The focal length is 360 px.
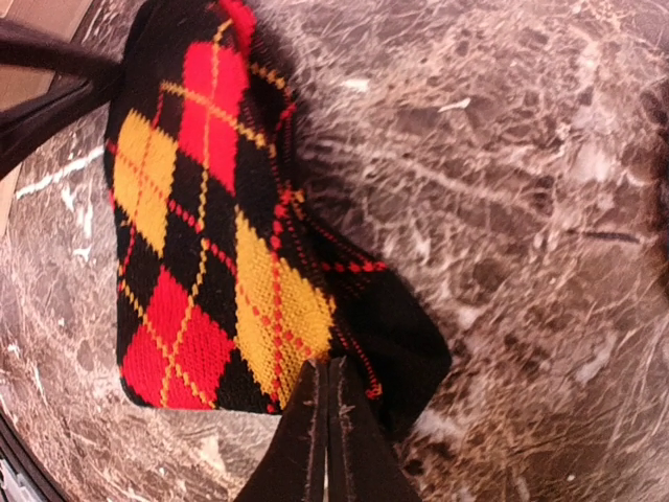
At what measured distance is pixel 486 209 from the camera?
8.3cm

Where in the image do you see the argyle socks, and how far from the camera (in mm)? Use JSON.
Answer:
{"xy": [209, 240], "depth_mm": 96}

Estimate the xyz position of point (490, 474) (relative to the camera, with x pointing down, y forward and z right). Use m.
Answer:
(0.061, 0.078, 0.046)

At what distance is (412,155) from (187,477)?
14.3cm

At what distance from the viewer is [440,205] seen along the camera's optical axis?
0.286ft

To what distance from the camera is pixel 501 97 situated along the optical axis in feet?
0.266

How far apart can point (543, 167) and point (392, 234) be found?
4.3cm

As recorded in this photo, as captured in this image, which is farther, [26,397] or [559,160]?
[26,397]

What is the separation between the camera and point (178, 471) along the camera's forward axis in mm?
120

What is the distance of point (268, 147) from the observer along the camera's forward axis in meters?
0.085

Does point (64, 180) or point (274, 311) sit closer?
point (274, 311)

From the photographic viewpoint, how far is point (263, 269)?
8.5cm

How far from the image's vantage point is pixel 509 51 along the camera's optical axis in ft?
0.261

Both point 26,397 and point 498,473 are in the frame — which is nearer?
point 498,473

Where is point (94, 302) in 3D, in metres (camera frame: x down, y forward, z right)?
(0.023, 0.141, -0.105)

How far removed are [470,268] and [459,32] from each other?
67 mm

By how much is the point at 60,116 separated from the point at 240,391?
0.406ft

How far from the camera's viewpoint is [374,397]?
83mm
